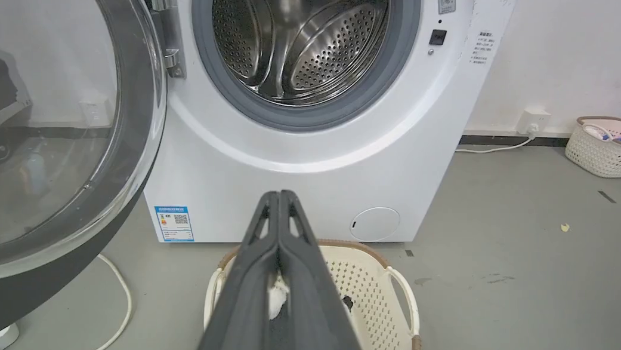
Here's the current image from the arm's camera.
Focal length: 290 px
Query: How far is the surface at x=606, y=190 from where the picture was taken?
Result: 105.0 cm
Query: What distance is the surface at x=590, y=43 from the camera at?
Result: 104.7 cm
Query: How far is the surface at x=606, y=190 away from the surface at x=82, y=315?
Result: 158.8 cm
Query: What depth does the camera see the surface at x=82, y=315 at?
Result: 51.3 cm
